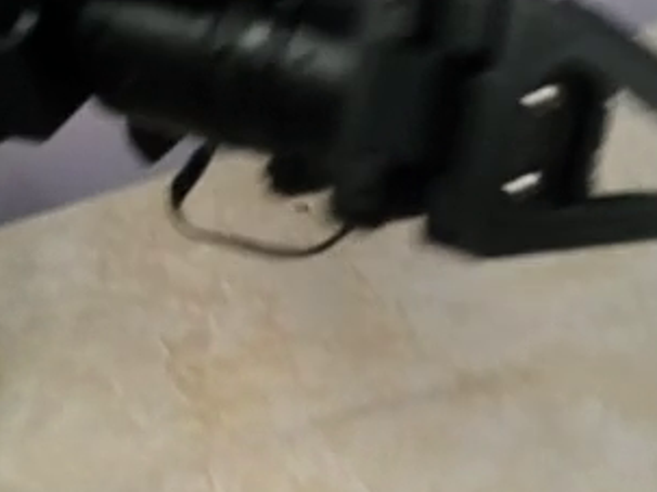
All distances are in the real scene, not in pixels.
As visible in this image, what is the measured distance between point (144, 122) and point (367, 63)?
0.100 metres

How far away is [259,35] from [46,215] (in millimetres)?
484

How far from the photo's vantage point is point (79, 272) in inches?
26.92

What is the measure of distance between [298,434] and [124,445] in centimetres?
9.0

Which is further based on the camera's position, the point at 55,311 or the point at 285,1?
the point at 55,311

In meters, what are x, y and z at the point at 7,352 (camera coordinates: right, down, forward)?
(-0.188, 0.063, 0.631)

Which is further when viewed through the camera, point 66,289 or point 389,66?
point 66,289

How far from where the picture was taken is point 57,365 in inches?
24.22

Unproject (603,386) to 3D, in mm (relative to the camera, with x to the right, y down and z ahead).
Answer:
(133, 68, 529)

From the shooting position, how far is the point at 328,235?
2.188 feet

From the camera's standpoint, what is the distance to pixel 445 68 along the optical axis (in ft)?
0.832

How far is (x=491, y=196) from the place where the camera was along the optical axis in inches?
10.25

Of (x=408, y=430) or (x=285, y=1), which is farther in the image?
(x=408, y=430)

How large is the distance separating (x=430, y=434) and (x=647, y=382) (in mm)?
108

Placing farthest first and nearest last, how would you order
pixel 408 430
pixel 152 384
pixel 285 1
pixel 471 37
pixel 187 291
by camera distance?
pixel 187 291 → pixel 152 384 → pixel 408 430 → pixel 285 1 → pixel 471 37

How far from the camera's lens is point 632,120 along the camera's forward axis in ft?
2.311

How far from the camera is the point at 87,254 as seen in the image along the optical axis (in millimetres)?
696

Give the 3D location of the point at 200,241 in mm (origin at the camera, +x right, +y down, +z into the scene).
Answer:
(-80, -3, 685)

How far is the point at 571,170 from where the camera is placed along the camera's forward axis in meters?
0.270

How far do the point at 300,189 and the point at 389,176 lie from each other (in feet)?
0.186

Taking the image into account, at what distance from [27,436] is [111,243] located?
0.167 metres

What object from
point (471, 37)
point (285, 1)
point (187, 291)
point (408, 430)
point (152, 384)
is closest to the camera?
point (471, 37)

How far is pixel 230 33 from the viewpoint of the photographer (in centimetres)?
29.5
